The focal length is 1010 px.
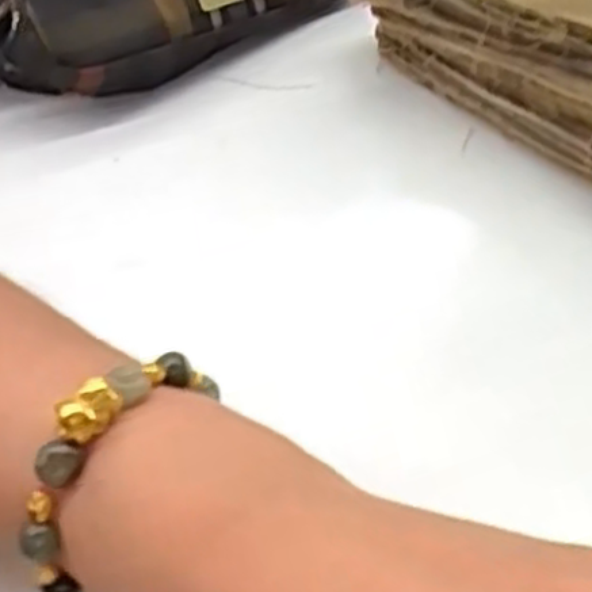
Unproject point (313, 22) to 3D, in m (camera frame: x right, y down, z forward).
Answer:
(0.009, -0.138, 0.508)

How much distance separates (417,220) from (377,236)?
0.061ft

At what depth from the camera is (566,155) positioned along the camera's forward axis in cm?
39.7

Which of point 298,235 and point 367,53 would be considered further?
point 367,53

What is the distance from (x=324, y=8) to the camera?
508 mm

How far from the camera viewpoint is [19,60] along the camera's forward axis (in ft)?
1.46

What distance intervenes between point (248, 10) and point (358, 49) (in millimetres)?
57

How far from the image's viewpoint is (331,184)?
1.428ft

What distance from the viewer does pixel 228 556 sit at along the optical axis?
21.3 centimetres

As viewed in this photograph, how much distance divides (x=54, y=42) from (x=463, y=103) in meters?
0.18

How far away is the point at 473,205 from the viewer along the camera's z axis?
0.42 meters

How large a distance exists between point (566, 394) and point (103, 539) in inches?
9.80

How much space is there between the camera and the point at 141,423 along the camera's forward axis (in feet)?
0.79

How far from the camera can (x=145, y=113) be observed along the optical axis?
0.46 metres

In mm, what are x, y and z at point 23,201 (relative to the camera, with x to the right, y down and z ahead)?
(-113, -39, 420)

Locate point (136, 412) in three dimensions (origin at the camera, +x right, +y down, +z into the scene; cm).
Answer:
(-3.8, 2.8, 24.2)

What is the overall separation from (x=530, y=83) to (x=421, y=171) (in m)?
0.06

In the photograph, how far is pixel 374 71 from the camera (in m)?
0.47

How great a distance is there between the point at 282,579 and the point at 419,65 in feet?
0.97
